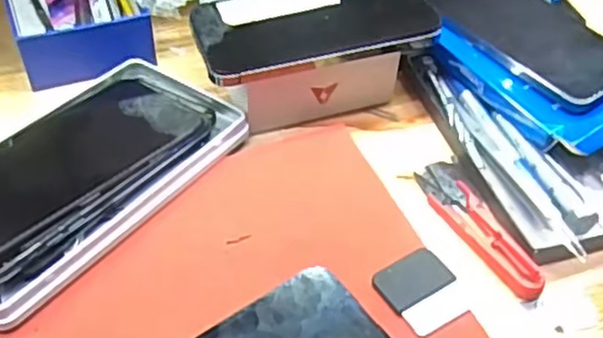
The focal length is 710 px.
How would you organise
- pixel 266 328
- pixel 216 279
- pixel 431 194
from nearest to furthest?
pixel 266 328, pixel 216 279, pixel 431 194

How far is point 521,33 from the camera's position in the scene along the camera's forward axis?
17.71 inches

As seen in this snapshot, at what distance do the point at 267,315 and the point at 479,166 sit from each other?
0.164 m

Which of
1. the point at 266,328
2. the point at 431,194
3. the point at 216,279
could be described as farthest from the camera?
the point at 431,194

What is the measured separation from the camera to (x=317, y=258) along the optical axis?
37.5 cm

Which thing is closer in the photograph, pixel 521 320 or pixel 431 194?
pixel 521 320

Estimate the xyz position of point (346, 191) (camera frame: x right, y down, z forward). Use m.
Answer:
(0.026, 0.013, 0.407)

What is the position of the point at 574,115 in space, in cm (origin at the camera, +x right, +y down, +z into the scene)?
(16.6, -3.3, 42.1)

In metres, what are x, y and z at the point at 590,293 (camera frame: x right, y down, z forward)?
(0.156, 0.067, 0.372)

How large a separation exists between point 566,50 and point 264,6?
19.1 centimetres

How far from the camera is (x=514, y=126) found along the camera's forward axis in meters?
0.436

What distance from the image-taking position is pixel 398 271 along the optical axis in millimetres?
368

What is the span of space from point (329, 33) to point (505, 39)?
11.7 centimetres

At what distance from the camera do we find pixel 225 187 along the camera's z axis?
402 millimetres

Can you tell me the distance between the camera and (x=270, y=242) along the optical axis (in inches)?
14.98

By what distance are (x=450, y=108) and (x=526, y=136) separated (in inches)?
1.98

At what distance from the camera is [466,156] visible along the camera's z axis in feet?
1.393

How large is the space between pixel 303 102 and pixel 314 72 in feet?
0.071

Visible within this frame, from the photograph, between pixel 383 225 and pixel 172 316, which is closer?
pixel 172 316

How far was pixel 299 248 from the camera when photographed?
37.9 cm

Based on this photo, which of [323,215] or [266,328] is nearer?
[266,328]

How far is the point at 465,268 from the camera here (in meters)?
0.371

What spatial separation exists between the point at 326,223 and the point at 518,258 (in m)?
0.106
